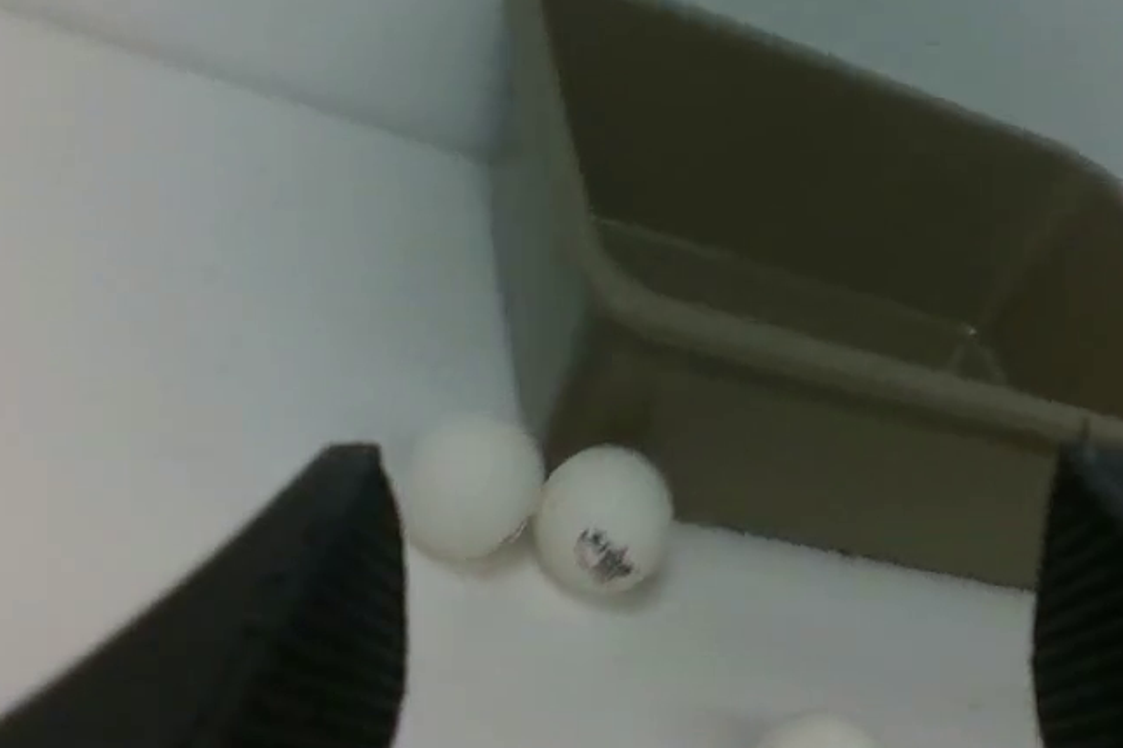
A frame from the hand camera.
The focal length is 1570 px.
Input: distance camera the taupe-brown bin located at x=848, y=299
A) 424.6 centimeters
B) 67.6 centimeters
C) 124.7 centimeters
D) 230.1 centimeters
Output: B)
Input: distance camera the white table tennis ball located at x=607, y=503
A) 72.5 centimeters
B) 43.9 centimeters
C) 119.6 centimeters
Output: B)
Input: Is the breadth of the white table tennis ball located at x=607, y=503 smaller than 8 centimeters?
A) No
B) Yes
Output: B)
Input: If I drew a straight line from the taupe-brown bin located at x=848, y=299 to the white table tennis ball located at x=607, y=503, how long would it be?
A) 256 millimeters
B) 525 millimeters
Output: A)
